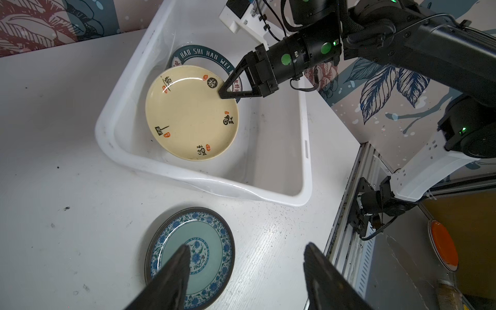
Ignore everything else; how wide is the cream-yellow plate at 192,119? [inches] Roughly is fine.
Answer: ~5 inches
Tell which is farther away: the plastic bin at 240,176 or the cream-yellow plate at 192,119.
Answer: the plastic bin
